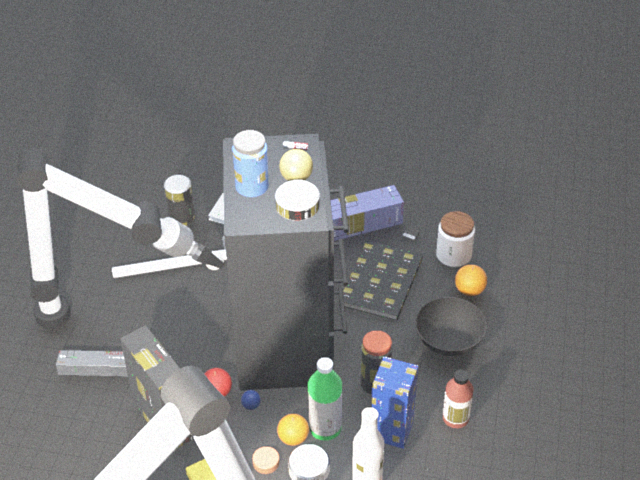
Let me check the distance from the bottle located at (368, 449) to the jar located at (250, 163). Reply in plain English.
The distance of the bottle located at (368, 449) from the jar located at (250, 163) is about 60 centimeters.
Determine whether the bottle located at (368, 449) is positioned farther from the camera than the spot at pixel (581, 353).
No
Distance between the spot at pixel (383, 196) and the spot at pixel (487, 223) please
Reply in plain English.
As the crow flies, the spot at pixel (383, 196) to the spot at pixel (487, 223) is 27 centimeters.
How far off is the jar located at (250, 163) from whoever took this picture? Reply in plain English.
The camera sees the jar located at (250, 163) at a depth of 216 centimeters.
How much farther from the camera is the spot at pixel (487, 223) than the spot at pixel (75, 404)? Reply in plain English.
The spot at pixel (487, 223) is farther from the camera than the spot at pixel (75, 404) by 39 centimeters.
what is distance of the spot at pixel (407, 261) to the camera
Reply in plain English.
The spot at pixel (407, 261) has a depth from the camera of 274 centimeters.
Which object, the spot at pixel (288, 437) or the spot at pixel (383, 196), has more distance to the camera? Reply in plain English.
In this photo, of the spot at pixel (288, 437) and the spot at pixel (383, 196), the more distant one is the spot at pixel (383, 196).
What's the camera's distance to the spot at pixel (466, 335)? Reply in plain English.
From the lens, the spot at pixel (466, 335) is about 259 centimeters away.
